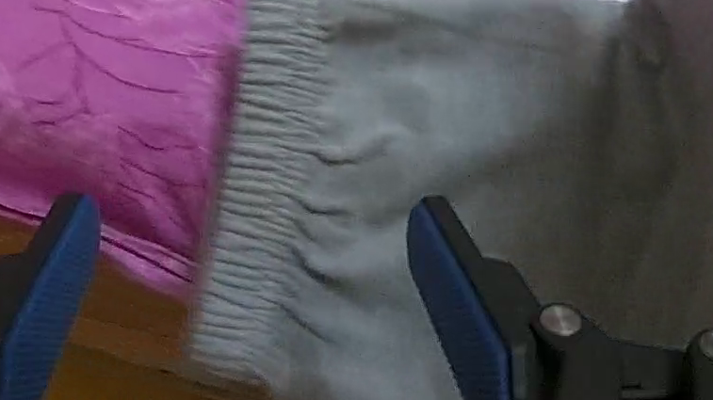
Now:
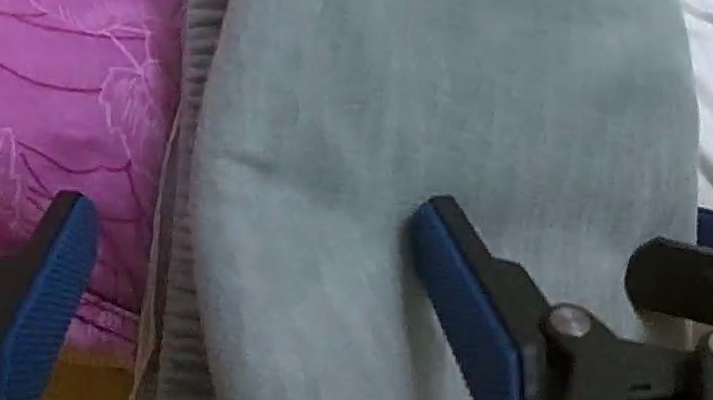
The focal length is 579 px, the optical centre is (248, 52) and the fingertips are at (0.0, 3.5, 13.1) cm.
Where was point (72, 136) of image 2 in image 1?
[154, 122]
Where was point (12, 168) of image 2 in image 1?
[111, 143]
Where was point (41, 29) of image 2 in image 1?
[137, 49]
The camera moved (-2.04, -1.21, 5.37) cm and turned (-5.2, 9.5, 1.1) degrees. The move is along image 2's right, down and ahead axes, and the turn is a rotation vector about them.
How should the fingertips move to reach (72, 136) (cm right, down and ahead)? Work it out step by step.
Same point in image 1: (154, 122)
Lens distortion: small
Without the rotation = (154, 122) rotated by (5.2, -9.5, -1.1) degrees = (54, 74)
Shift in y = 74 − 136 = -62 px
Pixels from centre = 74 − 52 = 22 px
Depth = (focal length × move down − pixels from centre × move ahead) ÷ shift = (579 × (-1.21) − 22 × 5.37) ÷ (-62) = (-700.59 − 118.14) ÷ (-62) = -818.73 ÷ (-62) = 13.2 cm
Right of the camera ≈ -4.2 cm
Down from the camera ≈ 2.0 cm
Offset = (right, down, depth) − fingertips = (-4.2, 2.0, 13.2) − (0.0, 3.5, 13.1) = (-4.2, -1.5, 0.1) cm
Between the fingers? maybe
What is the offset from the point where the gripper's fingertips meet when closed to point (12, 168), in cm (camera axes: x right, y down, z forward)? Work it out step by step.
Same point in image 1: (111, 143)
Lens distortion: significant, but it mostly cancels in the depth
Without the rotation = (111, 143) rotated by (5.2, -9.5, -1.1) degrees = (8, 97)
Shift in y = 97 − 168 = -71 px
Pixels from centre = 97 − 52 = 45 px
Depth = (focal length × move down − pixels from centre × move ahead) ÷ shift = (579 × (-1.21) − 45 × 5.37) ÷ (-71) = (-700.59 − 241.65) ÷ (-71) = -942.24 ÷ (-71) = 13.3 cm
Right of the camera ≈ -5.8 cm
Down from the camera ≈ 2.9 cm
Offset = (right, down, depth) − fingertips = (-5.8, 2.9, 13.3) − (0.0, 3.5, 13.1) = (-5.8, -0.6, 0.2) cm
Between the fingers? no
